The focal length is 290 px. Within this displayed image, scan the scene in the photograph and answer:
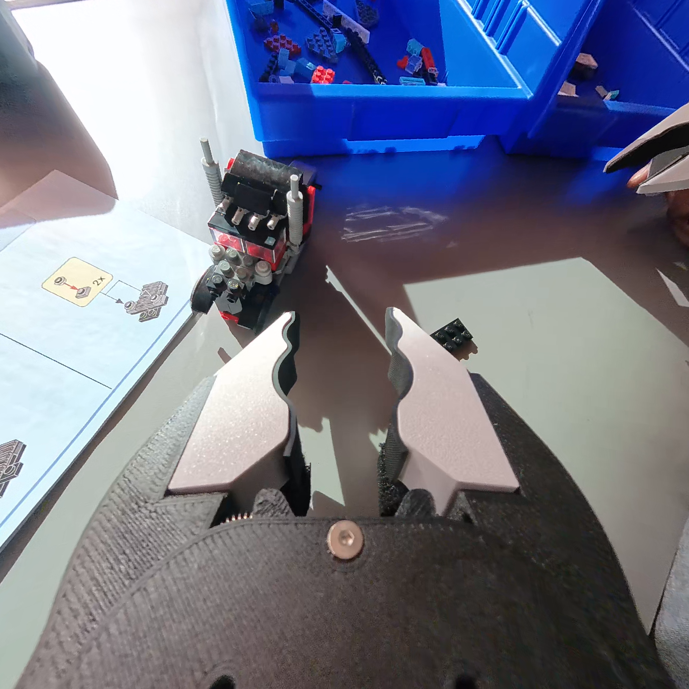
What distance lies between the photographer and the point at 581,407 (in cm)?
18.3

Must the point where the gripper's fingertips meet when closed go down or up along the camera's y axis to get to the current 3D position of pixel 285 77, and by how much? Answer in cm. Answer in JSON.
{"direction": "up", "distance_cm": 20.3}

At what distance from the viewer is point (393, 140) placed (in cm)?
22.5

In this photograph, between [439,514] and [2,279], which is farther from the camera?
[2,279]

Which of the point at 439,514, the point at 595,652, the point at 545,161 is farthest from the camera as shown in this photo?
the point at 545,161

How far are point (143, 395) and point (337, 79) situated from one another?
0.305 m

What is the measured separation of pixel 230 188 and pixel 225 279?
42 millimetres

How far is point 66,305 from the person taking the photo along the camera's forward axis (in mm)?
152

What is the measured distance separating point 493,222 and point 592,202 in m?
0.114

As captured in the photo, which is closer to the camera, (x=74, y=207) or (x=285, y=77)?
(x=74, y=207)

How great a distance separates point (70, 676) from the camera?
3.8cm

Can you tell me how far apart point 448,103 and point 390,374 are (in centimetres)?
19.9

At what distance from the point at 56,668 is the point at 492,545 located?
67 mm

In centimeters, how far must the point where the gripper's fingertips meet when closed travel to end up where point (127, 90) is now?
24.7

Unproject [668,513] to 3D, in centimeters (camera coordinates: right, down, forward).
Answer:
(18.6, 9.7, 16.6)

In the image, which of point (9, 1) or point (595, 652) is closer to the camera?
point (595, 652)

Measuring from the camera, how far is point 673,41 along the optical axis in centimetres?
28.5

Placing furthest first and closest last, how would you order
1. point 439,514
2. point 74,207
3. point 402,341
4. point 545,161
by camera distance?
point 545,161
point 74,207
point 402,341
point 439,514

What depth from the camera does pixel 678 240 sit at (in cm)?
26.0

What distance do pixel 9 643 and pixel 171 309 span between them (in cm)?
14.2

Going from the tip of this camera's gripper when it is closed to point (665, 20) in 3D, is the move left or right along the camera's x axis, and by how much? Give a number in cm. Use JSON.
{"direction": "right", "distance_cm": 32.1}

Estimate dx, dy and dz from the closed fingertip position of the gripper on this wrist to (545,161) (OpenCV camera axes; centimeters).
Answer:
(19.0, -15.7, 12.1)

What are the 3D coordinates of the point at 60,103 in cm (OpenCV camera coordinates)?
(-19.8, -16.9, 20.2)

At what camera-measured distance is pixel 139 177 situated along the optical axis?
0.624 ft

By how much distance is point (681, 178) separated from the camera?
0.175 meters

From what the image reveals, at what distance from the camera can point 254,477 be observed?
0.214ft

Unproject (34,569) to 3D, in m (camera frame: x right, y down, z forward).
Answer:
(-0.122, 0.089, 0.114)
